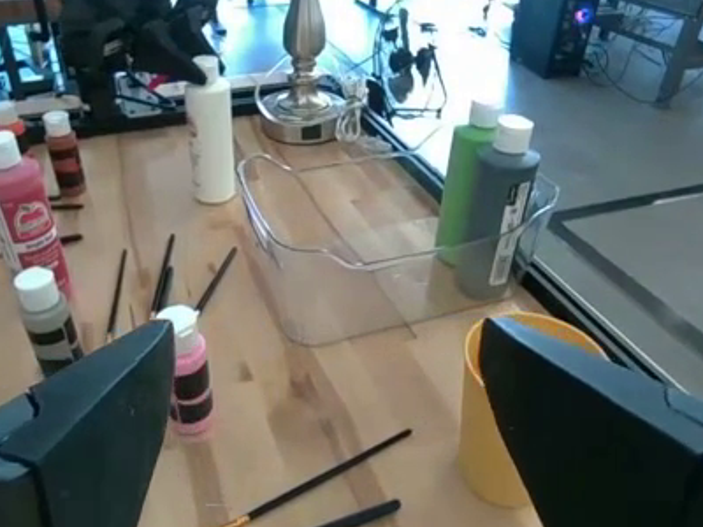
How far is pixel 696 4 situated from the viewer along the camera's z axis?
9.737ft

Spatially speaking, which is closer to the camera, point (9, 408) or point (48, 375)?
point (9, 408)

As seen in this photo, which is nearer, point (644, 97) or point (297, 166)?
point (297, 166)

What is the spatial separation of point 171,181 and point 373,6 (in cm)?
421.4

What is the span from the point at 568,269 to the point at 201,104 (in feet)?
5.51

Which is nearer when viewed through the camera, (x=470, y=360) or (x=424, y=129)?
(x=470, y=360)

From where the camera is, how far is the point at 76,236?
58.7 centimetres

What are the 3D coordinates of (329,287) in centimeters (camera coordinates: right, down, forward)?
(-1.9, 1.9, 46.9)

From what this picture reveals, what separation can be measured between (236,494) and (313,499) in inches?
2.00

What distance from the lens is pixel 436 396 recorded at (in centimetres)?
45.1

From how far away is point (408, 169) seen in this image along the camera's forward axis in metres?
0.74

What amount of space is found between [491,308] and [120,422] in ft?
1.60

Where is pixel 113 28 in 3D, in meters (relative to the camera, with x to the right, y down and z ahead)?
(-0.236, -0.233, 0.539)

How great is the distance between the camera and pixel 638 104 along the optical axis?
3265mm

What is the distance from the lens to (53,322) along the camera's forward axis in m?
0.39

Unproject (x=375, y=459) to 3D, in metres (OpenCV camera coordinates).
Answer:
(0.015, 0.135, 0.400)

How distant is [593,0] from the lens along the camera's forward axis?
3.37 metres

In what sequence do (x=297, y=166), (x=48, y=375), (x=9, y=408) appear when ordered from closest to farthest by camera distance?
(x=9, y=408) → (x=48, y=375) → (x=297, y=166)

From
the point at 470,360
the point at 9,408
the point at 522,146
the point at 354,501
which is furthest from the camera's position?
the point at 522,146

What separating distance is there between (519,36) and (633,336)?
2.53 meters

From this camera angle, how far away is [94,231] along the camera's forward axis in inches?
23.69

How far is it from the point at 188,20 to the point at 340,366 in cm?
39.7

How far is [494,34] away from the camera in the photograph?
13.889ft
